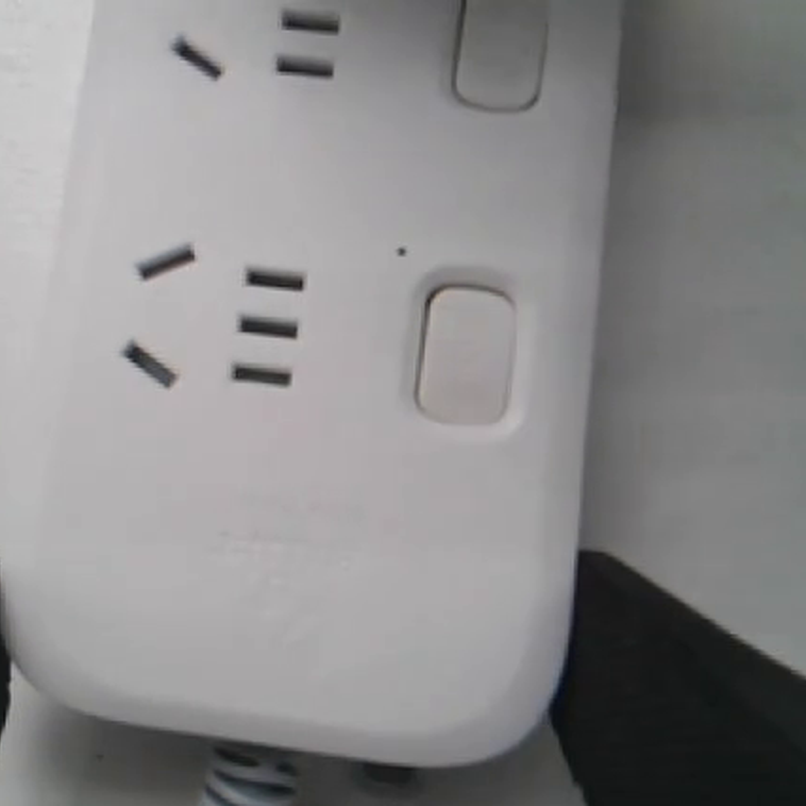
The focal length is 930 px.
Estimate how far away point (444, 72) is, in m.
0.12
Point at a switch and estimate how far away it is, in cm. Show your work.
Pixel: (465, 355)
Opposite edges: (459, 423), (475, 288)
Size in the image = √((475 - 459)² + (423 - 288)²) = 136 px
Physical size ≈ 1.6 cm
Distance from the camera = focal length × physical size / size in the image = 930 × 1.6 / 136 = 10.9 cm
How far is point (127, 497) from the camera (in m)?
0.11
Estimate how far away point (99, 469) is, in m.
0.11
